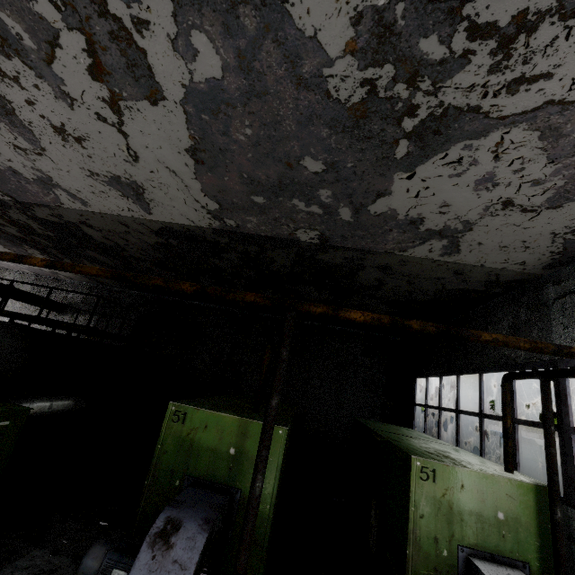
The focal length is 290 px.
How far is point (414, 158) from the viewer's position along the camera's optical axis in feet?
13.1

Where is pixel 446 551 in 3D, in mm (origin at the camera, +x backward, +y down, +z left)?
(-3959, 3631, -2196)

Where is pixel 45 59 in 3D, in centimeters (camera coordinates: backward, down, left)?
(-365, -289, 307)

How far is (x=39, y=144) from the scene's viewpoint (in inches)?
209

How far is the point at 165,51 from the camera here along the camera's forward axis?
326 centimetres

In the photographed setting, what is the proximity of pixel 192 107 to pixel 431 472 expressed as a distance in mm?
6226

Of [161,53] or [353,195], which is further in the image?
[353,195]

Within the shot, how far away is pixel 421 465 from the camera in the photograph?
4301 mm

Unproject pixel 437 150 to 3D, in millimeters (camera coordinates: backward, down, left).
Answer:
(-3797, -1809, -1976)

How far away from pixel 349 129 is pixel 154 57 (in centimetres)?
247

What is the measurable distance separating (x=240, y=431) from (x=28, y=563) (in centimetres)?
429

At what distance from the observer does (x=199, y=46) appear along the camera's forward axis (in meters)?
3.13

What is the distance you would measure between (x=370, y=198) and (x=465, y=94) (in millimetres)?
2006

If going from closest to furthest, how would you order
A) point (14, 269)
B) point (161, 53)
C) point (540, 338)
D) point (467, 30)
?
point (467, 30) < point (161, 53) < point (540, 338) < point (14, 269)

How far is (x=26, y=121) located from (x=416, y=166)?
6.33 m

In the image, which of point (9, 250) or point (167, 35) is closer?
point (167, 35)

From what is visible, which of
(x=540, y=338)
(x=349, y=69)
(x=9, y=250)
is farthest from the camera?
(x=9, y=250)

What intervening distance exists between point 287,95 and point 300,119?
0.34 m

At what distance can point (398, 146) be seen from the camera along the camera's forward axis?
3.86 metres

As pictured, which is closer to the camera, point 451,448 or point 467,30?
point 467,30

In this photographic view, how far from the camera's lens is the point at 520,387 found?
19.1 m

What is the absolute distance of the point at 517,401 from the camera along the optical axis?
21.8 feet

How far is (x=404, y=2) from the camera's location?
8.09 ft
